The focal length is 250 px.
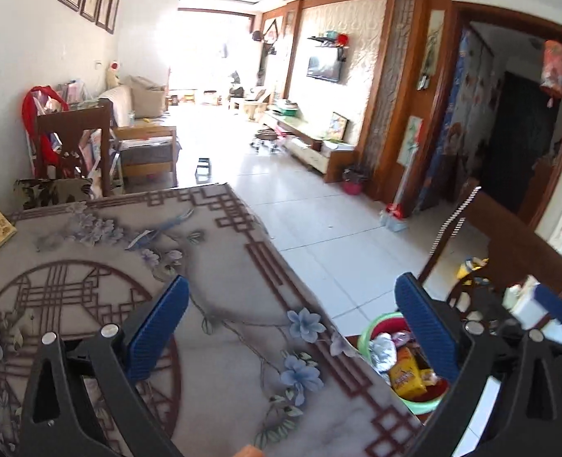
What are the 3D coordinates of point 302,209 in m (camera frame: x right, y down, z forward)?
(0.186, -0.162, 2.204)

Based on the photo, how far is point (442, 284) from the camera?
1.59 metres

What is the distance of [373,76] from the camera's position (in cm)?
218.2

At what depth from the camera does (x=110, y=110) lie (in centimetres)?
72.3

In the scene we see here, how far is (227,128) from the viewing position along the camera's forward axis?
13.120ft

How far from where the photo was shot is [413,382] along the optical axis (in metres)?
0.39

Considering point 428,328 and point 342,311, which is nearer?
point 428,328

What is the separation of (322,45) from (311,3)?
99.0 centimetres

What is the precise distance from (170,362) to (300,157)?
9.853ft

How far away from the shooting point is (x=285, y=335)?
1.188ft

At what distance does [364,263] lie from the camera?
1705mm

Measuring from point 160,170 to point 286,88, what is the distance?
2802 mm

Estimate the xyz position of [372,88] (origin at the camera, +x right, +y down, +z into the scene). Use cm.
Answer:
(94.8, -143.6, 220.8)

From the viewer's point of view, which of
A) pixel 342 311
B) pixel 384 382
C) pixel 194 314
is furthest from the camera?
pixel 342 311

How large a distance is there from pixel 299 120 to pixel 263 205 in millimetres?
1975

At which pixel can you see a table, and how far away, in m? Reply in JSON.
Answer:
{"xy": [221, 258], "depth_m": 0.478}

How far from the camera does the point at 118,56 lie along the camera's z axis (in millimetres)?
2343

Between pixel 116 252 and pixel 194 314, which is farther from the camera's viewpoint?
pixel 116 252
